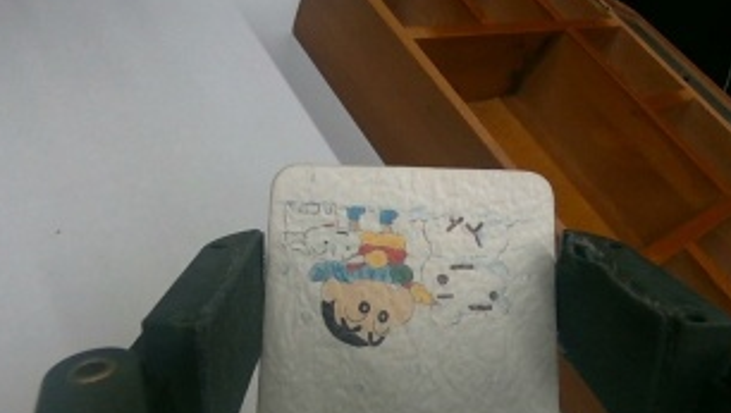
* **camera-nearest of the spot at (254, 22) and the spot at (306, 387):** The spot at (306, 387)
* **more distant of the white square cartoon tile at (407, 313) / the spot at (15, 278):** The spot at (15, 278)
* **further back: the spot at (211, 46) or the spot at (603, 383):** The spot at (211, 46)
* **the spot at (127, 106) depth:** 21 centimeters
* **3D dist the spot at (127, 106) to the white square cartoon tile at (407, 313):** 17 centimeters
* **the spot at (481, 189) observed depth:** 9 centimeters
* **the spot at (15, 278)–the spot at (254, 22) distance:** 17 centimeters
